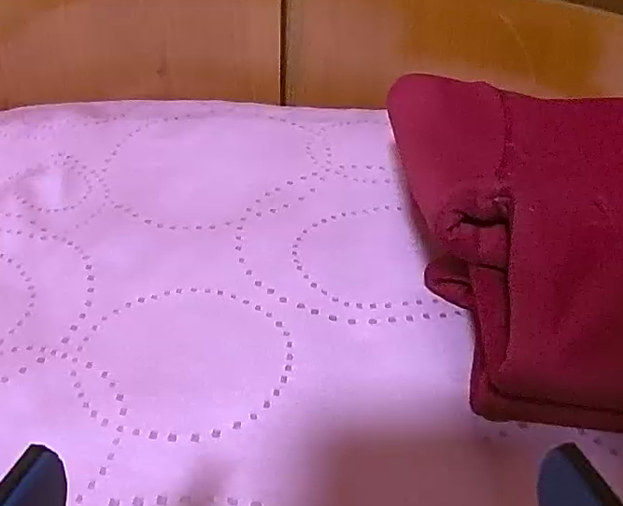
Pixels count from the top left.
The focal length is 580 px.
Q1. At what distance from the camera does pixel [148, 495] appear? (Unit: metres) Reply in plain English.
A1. In camera coordinates, pixel [148, 495] has a depth of 0.196 metres.

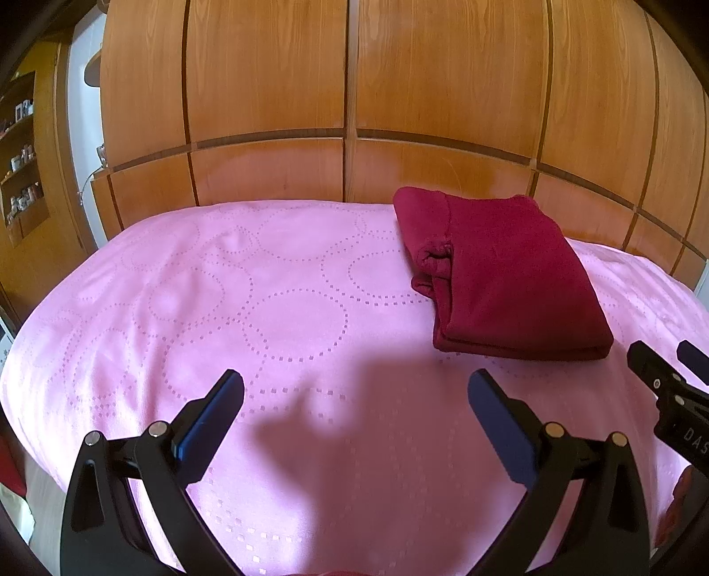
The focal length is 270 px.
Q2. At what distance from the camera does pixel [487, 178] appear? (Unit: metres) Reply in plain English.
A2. In camera coordinates, pixel [487, 178] has a depth of 0.481 metres.

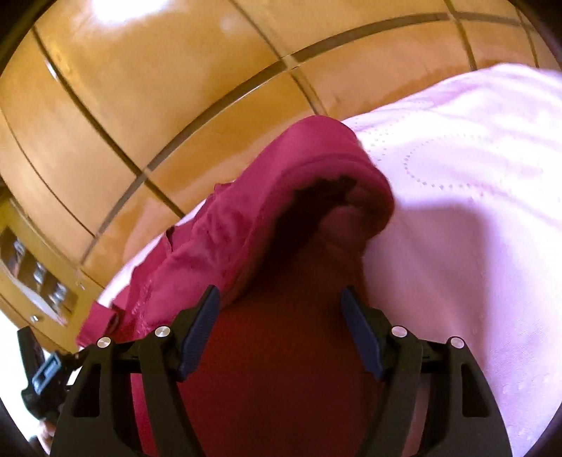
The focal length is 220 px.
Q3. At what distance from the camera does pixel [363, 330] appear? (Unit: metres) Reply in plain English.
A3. In camera coordinates, pixel [363, 330] has a depth of 0.081 metres.

